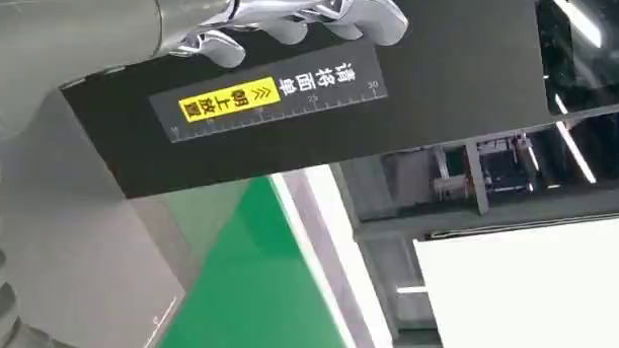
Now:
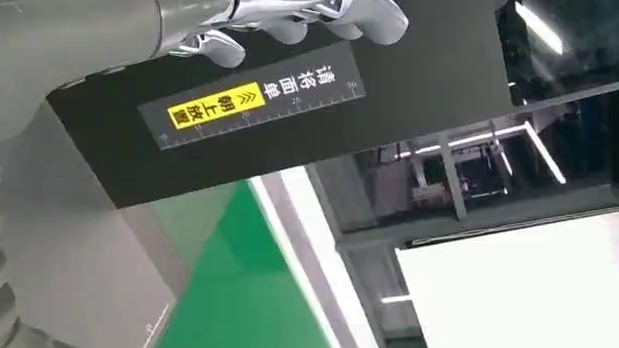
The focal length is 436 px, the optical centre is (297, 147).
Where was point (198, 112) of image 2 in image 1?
[210, 105]
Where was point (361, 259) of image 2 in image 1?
[378, 249]
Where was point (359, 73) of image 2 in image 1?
[381, 72]
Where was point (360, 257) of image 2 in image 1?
[377, 246]
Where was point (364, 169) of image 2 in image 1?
[385, 158]
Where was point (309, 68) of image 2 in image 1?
[328, 65]
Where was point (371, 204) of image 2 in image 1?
[391, 194]
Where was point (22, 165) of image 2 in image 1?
[31, 154]
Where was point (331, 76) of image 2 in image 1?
[351, 74]
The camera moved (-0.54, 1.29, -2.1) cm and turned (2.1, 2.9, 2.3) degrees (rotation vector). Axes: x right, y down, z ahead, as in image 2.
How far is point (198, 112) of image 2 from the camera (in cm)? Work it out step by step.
In image 1: (210, 105)
Lens distortion: small
With the camera's turn undone = (210, 105) rotated by (-2.1, -2.9, -2.3) degrees = (186, 125)
Parallax in y = 125 - 112 = 13 px
Pixels from centre = 125 - 147 = -22 px
Depth = (focal length · move down - pixels from centre · move ahead) / parallax = (436 · 1.29 - (-22) · (-2.1)) / 13 = (562.44 - 46.2) / 13 = 516.24 / 13 = 39.7 cm
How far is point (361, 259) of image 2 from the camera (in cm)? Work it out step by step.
In image 1: (378, 249)
Lens distortion: small
With the camera's turn undone = (378, 249) rotated by (-2.1, -2.9, -2.3) degrees = (360, 262)
Parallax in y = 262 - 259 = 3 px, too small to triangulate
Depth ≈ 341.0 cm
